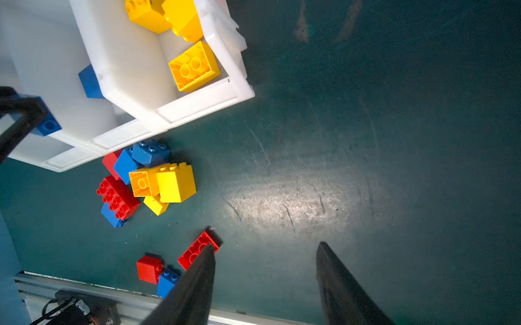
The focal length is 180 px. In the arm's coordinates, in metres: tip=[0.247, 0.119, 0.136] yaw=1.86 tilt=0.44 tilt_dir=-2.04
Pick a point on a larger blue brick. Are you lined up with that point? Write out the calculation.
Larger blue brick: at (169, 276)
Going straight down, the gripper lands at: (294, 180)
Gap right in the picture ≈ -0.194 m
Gap up in the picture ≈ -0.168 m
Picture right, in the arm's axes = (cos(yaw), sin(yaw)) = (cos(1.86), sin(1.86)) = (-0.285, 0.958)
Picture up, in the arm's axes = (-sin(yaw), cos(yaw)) = (-0.958, -0.285)
Move = gap right · picture right + gap up · picture up = -0.194 · (-0.285, 0.958) + (-0.168) · (-0.958, -0.285) = (0.216, -0.138) m
Target = tip + move = (0.247, 0.119) + (0.216, -0.138) = (0.463, -0.019) m
Length of the move = √(0.216² + (-0.138)²) = 0.256 m
Lined up (within 0.02 m)? 0.256 ≥ 0.02, so no
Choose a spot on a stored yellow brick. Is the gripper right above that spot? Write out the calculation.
Stored yellow brick: at (174, 176)
Going straight down, the gripper lands at: (294, 180)
Gap right in the picture ≈ -0.144 m
Gap up in the picture ≈ 0.000 m
Picture right, in the arm's axes = (cos(yaw), sin(yaw)) = (cos(1.86), sin(1.86)) = (-0.285, 0.958)
Picture up, in the arm's axes = (-sin(yaw), cos(yaw)) = (-0.958, -0.285)
Move = gap right · picture right + gap up · picture up = -0.144 · (-0.285, 0.958) + 0.000 · (-0.958, -0.285) = (0.041, -0.138) m
Target = tip + move = (0.247, 0.119) + (0.041, -0.138) = (0.288, -0.019) m
Length of the move = √(0.041² + (-0.138)²) = 0.144 m
Lined up (within 0.02 m)? 0.144 ≥ 0.02, so no
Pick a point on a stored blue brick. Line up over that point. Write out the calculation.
Stored blue brick: at (151, 153)
Going straight down, the gripper lands at: (294, 180)
Gap right in the picture ≈ -0.180 m
Gap up in the picture ≈ 0.025 m
Picture right, in the arm's axes = (cos(yaw), sin(yaw)) = (cos(1.86), sin(1.86)) = (-0.285, 0.958)
Picture up, in the arm's axes = (-sin(yaw), cos(yaw)) = (-0.958, -0.285)
Move = gap right · picture right + gap up · picture up = -0.180 · (-0.285, 0.958) + 0.025 · (-0.958, -0.285) = (0.027, -0.180) m
Target = tip + move = (0.247, 0.119) + (0.027, -0.180) = (0.274, -0.061) m
Length of the move = √(0.027² + (-0.180)²) = 0.182 m
Lined up before moving (within 0.02 m)? 0.182 ≥ 0.02, so no
